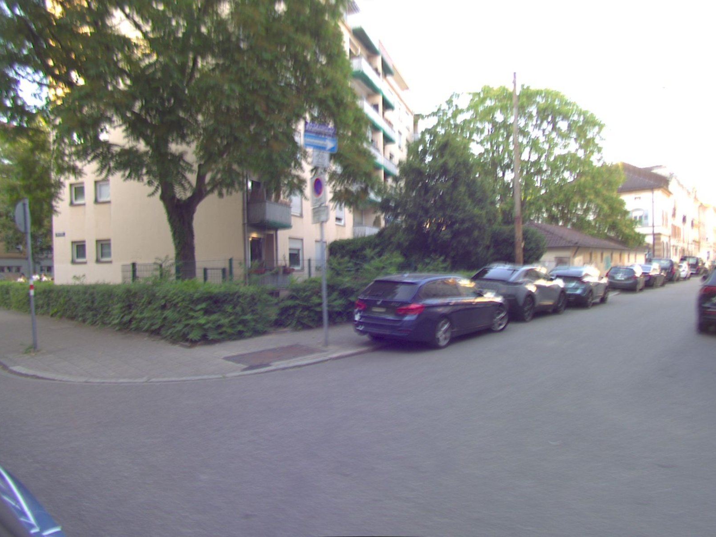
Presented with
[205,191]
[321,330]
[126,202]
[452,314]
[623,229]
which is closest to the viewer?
[452,314]

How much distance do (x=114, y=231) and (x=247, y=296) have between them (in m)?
14.7

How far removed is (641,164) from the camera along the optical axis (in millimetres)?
55724

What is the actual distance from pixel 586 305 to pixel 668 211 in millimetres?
48786

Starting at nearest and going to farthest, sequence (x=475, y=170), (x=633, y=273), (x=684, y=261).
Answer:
1. (x=475, y=170)
2. (x=633, y=273)
3. (x=684, y=261)

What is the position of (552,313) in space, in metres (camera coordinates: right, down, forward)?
(5.98, 1.34, 13.50)

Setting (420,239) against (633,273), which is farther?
(633,273)

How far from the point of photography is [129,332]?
10790 millimetres

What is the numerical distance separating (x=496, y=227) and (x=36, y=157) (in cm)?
1908

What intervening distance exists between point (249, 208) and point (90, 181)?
881 cm

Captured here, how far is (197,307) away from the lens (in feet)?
30.7

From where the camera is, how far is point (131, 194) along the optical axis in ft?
68.4

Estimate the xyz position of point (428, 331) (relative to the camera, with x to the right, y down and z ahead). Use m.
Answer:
(1.31, 1.14, 8.30)

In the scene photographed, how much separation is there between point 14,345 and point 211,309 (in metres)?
4.35

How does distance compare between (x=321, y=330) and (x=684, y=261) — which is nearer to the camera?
(x=321, y=330)

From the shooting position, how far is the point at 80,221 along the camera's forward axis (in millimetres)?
21986

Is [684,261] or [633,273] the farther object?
[684,261]

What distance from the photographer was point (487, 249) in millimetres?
21055

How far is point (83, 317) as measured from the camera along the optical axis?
43.7ft

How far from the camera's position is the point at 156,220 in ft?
66.8

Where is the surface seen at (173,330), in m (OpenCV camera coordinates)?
(-3.79, 1.25, 9.33)

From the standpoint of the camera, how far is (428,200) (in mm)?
17912

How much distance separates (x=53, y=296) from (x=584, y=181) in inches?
1442
